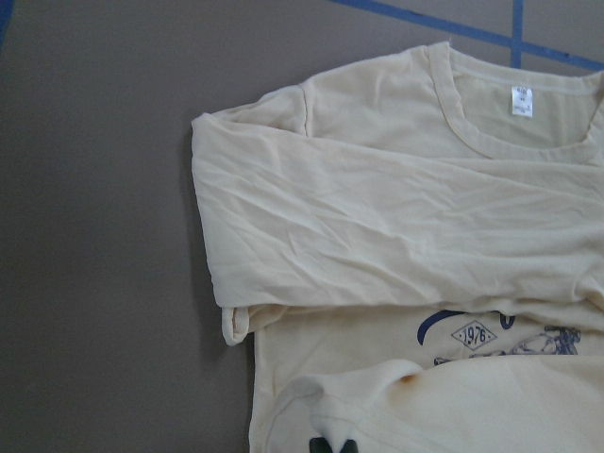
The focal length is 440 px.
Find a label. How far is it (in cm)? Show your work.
Position in the image: (521, 93)
Opposite edges: (522, 87), (522, 115)
Size in pixels = 115 - 87 = 28 px
Physical size ≈ 2.5 cm
Distance from the camera = focal length * physical size / size in pixels = 440 * 2.5 / 28 = 39.3 cm
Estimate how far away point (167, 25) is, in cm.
32.8
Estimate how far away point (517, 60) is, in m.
0.38
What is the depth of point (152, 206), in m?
0.31
